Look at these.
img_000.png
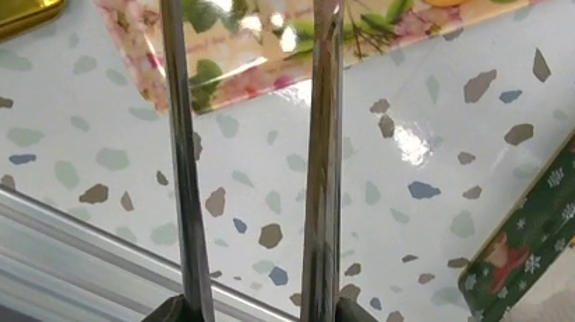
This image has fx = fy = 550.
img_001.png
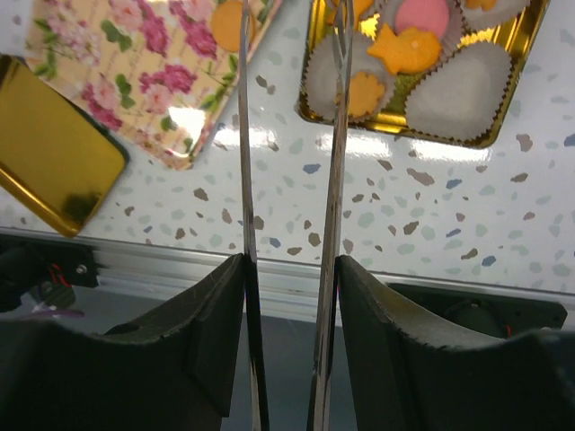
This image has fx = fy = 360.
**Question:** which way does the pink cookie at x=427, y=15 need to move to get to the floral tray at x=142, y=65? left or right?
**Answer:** Left.

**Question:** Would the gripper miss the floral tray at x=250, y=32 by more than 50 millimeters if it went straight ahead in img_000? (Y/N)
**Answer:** N.

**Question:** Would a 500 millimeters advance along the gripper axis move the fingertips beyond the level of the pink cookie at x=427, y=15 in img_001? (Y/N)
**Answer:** Y.

